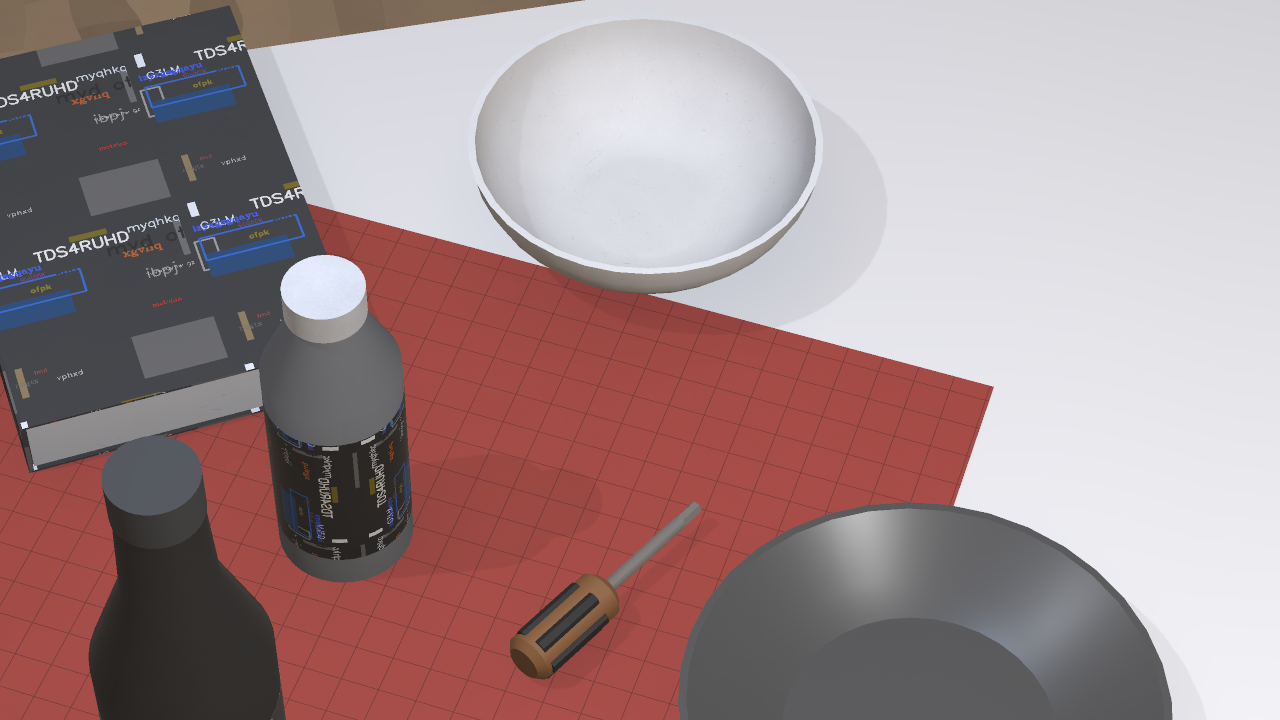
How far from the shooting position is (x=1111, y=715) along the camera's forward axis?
3.734 feet

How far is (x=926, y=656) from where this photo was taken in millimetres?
1165

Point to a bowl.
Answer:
(645, 152)

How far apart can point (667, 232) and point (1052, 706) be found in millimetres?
273

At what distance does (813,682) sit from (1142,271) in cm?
25.4

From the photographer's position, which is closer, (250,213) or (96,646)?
(96,646)

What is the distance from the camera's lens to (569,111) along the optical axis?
4.345 feet

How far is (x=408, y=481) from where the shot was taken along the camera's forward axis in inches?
46.18

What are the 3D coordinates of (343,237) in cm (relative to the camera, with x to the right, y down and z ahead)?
(-12.4, -5.1, 129.8)

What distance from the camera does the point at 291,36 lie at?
88.23 inches

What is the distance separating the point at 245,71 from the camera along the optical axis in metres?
1.319

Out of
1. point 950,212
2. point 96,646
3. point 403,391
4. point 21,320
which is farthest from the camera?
point 950,212

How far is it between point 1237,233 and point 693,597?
299 mm

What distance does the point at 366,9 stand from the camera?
7.414 feet

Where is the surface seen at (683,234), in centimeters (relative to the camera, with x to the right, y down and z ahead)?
(1.8, -5.2, 129.6)

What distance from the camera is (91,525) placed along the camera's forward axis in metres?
1.201

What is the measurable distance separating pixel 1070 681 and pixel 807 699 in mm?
98

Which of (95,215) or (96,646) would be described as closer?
(96,646)
